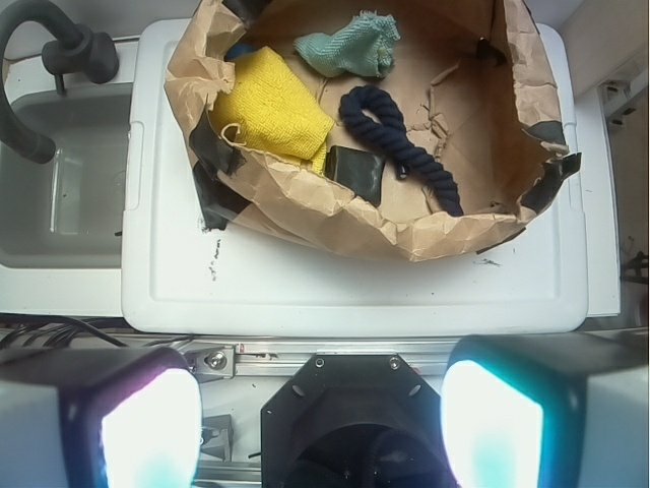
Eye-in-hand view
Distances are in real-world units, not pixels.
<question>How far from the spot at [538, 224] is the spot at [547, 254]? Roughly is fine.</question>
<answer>0.03 m</answer>
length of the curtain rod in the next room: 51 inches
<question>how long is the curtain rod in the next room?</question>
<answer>51 inches</answer>
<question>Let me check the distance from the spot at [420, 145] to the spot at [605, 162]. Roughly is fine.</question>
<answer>0.18 m</answer>
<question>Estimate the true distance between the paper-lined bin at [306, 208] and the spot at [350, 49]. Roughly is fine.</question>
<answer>0.17 m</answer>
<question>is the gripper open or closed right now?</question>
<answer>the gripper is open.</answer>
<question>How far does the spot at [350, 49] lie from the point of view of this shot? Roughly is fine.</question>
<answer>0.27 m</answer>
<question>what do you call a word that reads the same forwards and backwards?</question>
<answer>a palindrome</answer>
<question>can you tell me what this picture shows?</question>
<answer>a robot gripper is above a white lid beside a grey sink, with a crumpled brown paper bag holding a yellow cloth, a green cloth, a dark rope loop and a small black item.</answer>
